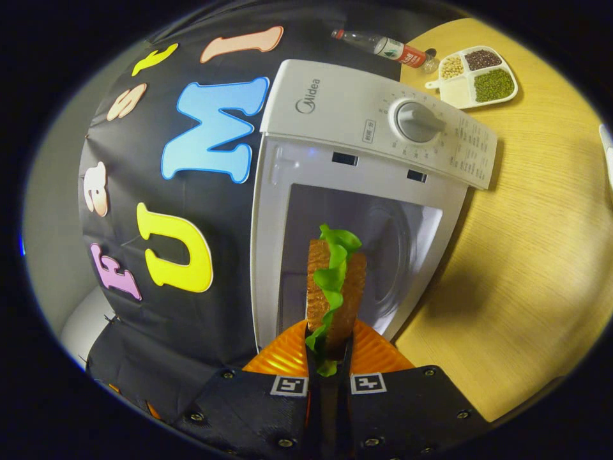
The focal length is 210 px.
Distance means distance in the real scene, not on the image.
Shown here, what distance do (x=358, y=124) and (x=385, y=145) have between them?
0.086ft

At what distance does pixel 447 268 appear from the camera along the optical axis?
0.23 metres

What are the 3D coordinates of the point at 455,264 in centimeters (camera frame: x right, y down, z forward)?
(19.4, 5.0, 21.1)

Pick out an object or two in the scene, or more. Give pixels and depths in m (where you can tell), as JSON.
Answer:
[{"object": "white microwave", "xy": [362, 121], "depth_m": 0.116}, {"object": "plastic bottle", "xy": [387, 46]}, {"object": "wooden table", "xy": [541, 243]}]

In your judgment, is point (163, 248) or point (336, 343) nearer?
point (336, 343)

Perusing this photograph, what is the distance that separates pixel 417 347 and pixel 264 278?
10.86 inches

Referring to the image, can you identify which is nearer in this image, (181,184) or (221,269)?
(181,184)

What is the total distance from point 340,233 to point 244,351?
81.9cm

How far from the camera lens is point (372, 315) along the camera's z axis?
287 millimetres

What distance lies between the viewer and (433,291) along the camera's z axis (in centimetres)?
24.4

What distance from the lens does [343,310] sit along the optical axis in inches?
3.98

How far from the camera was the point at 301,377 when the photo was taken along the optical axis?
0.06 meters

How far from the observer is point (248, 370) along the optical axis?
68 mm

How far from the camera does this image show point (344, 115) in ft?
0.38

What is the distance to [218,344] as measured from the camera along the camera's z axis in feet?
2.12

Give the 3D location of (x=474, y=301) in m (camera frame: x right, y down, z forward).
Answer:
(0.198, 0.096, 0.166)

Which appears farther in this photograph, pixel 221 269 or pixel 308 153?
pixel 221 269

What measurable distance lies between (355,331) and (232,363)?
91.0cm
